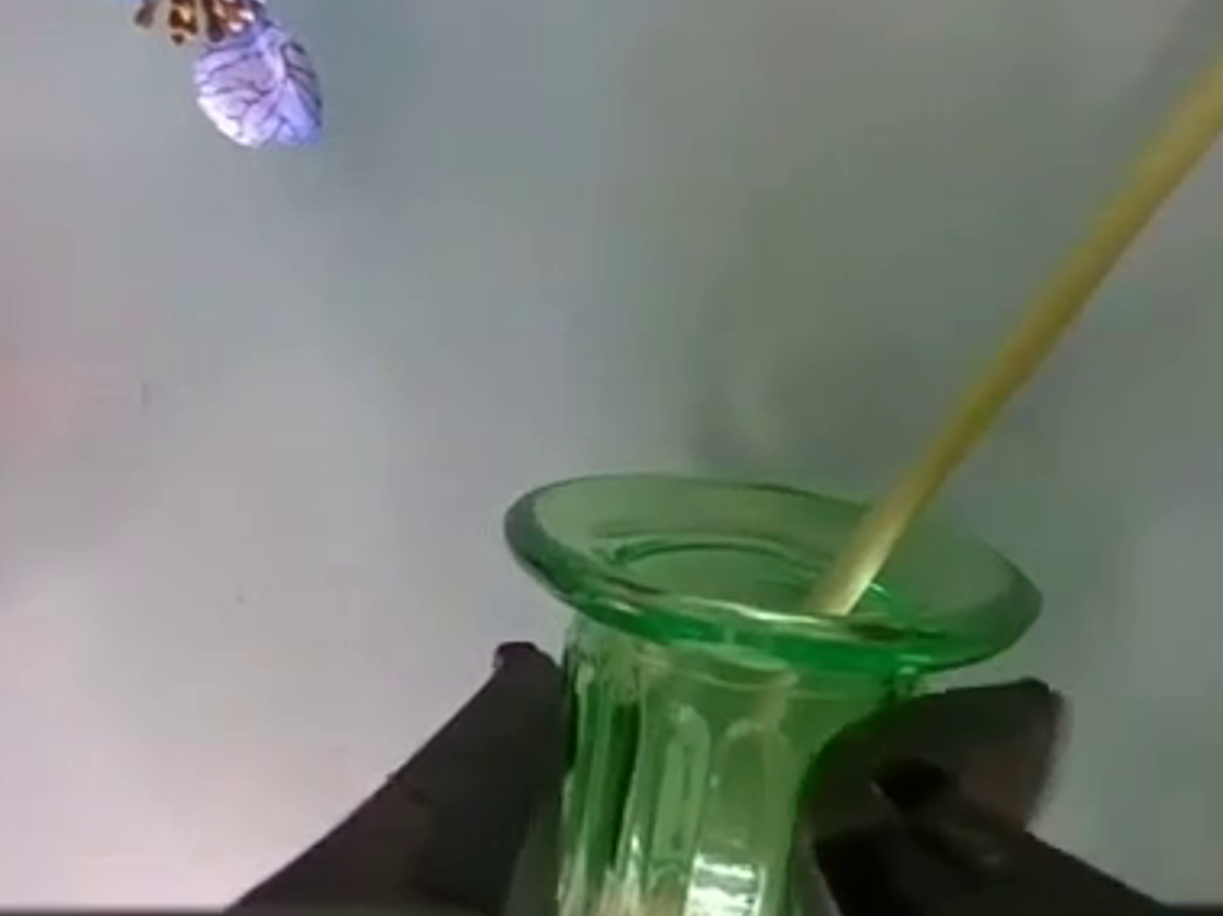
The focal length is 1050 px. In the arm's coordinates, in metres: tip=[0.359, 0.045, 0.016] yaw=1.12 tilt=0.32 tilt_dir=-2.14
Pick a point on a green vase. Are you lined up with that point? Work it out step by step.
Green vase: at (721, 678)
Where the gripper would land: (638, 691)
Gap right in the picture ≈ 0.010 m
Gap up in the picture ≈ 0.013 m
Picture right, in the arm's axes = (cos(yaw), sin(yaw)) = (cos(1.12), sin(1.12)) = (0.436, 0.900)
Picture up, in the arm's axes = (-sin(yaw), cos(yaw)) = (-0.900, 0.436)
Move = gap right × picture right + gap up × picture up = 0.010 × (0.436, 0.900) + 0.013 × (-0.900, 0.436) = (-0.007, 0.015) m
New position = tip + move = (0.359, 0.045) + (-0.007, 0.015) = (0.352, 0.060) m
Distance to move = √((-0.007)² + 0.015²) = 0.017 m
Lined up (within 0.02 m)? 0.017 < 0.02, so yes
